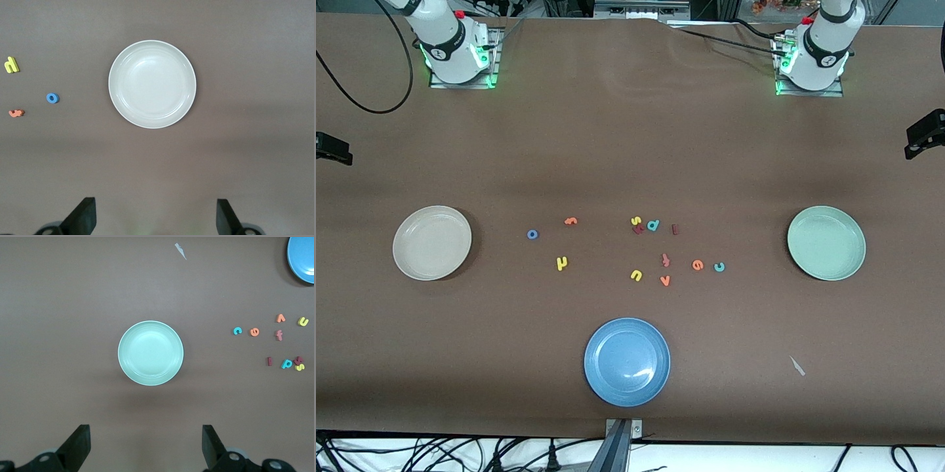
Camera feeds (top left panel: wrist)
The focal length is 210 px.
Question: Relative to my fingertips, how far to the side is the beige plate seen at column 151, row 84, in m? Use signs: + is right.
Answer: -0.032

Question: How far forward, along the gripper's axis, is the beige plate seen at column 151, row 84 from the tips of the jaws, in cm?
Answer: 33.6

